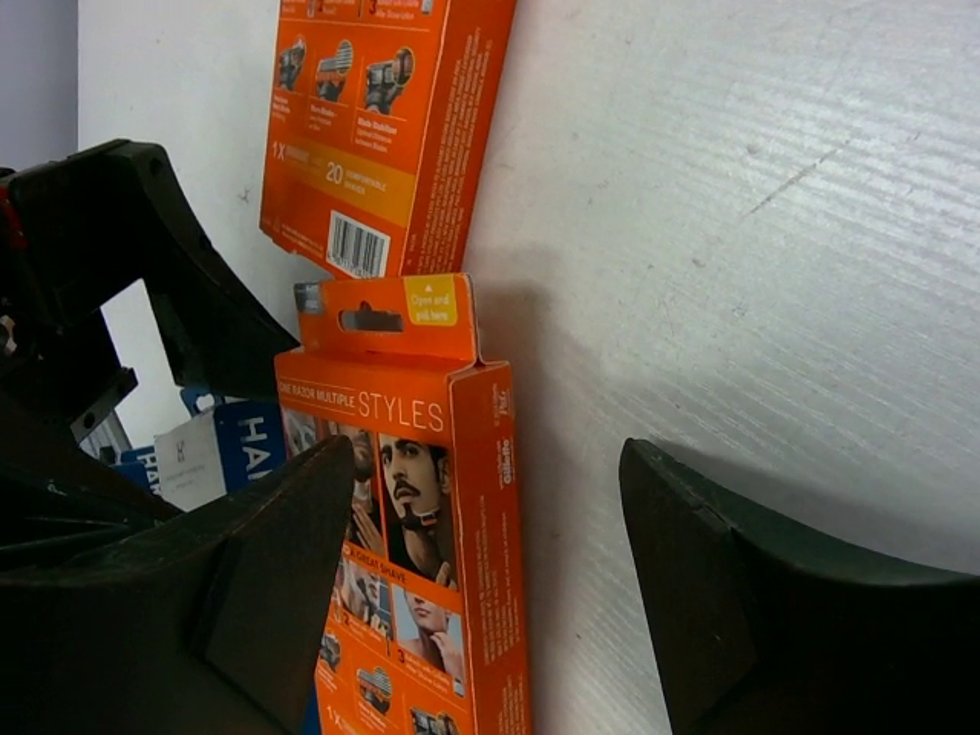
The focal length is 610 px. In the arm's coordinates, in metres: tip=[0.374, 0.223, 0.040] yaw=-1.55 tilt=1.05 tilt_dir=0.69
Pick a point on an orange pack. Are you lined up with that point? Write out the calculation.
Orange pack: pixel (386, 83)
Spot straight below the gripper: (503, 435)
Offset right in the image ~ -0.045 m
Offset up in the image ~ 0.097 m
Image right, in the arm's axes = (cos(yaw), sin(yaw)) = (cos(-1.55), sin(-1.55)) = (0.021, -1.000)
Image up, in the arm's axes = (-sin(yaw), cos(yaw)) = (1.000, 0.021)
Move = offset right * image right + offset up * image up = -0.045 * (0.021, -1.000) + 0.097 * (1.000, 0.021) = (0.096, 0.047) m
New position = tip + move = (0.374, 0.223) + (0.096, 0.047) = (0.470, 0.270) m
Length of the move = sqrt(0.096**2 + 0.047**2) = 0.107 m
Lined up (within 0.02 m)? 0.107 >= 0.02, so no
